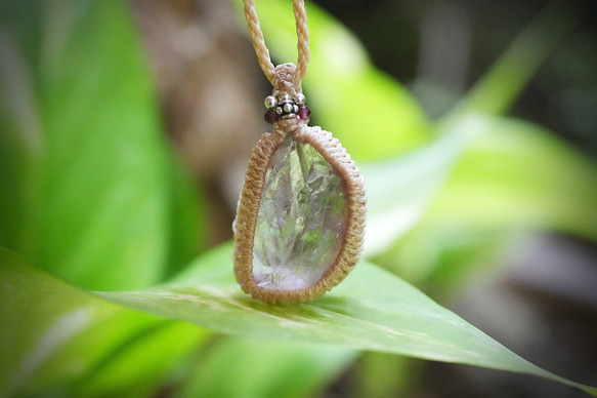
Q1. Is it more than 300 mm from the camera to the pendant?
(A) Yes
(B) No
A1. B

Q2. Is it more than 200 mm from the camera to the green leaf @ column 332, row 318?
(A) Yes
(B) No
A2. B

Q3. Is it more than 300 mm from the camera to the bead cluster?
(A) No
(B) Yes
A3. A

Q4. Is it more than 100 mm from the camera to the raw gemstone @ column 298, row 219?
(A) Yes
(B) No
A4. A

